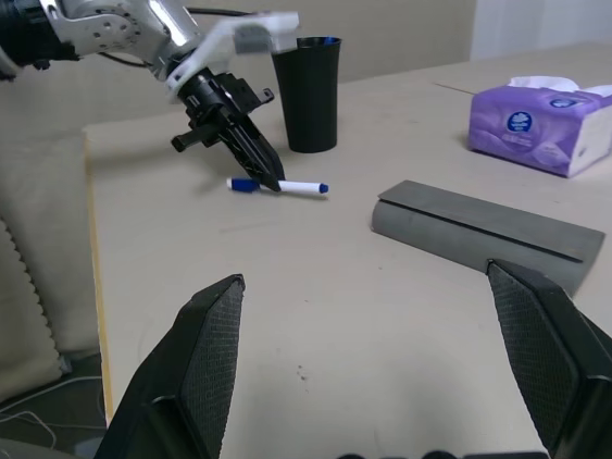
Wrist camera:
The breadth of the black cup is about sixty-four millimetres.
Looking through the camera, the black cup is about four hundred seventy millimetres away.
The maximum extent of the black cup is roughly one hundred thirty-one millimetres.
